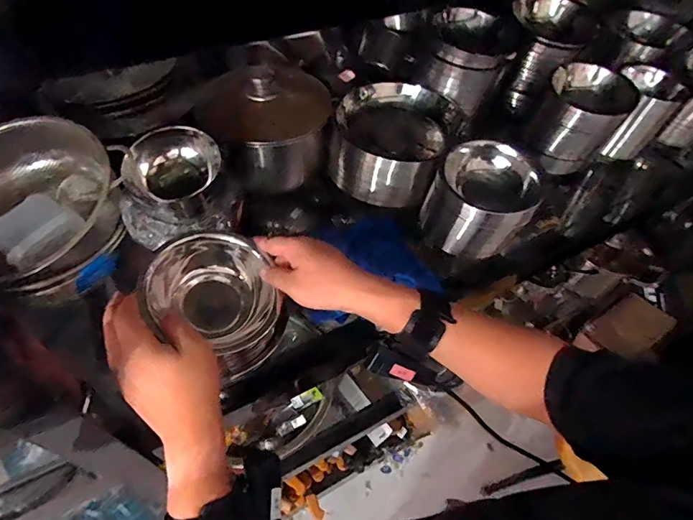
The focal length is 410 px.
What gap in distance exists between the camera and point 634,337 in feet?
4.376

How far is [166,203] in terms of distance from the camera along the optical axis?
494 mm

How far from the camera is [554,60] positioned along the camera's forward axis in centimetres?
72.7

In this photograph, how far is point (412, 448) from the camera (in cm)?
138.1

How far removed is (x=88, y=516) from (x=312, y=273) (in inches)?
22.79

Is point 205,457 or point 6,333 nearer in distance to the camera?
point 205,457

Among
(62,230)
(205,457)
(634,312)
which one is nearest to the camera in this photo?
(205,457)

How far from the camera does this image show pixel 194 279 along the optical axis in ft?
1.412

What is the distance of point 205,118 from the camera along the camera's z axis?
24.68 inches

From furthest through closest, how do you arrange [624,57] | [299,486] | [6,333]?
[299,486], [624,57], [6,333]

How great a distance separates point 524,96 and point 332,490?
48.74 inches

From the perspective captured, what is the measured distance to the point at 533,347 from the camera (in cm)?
40.6

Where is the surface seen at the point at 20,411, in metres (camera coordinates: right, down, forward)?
(-0.405, 0.188, 0.508)

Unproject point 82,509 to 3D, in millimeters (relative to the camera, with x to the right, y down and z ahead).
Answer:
(-402, 380, 625)

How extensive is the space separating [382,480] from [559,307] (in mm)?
787

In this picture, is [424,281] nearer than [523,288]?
Yes

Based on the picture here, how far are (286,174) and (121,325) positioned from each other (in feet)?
1.349

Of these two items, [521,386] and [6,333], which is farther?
[6,333]

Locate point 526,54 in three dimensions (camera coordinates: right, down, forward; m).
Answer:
(0.318, -0.362, 0.734)

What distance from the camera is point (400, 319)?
0.401m

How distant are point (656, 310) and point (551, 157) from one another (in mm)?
966

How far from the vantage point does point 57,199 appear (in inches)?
19.00

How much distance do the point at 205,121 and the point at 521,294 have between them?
0.859 metres
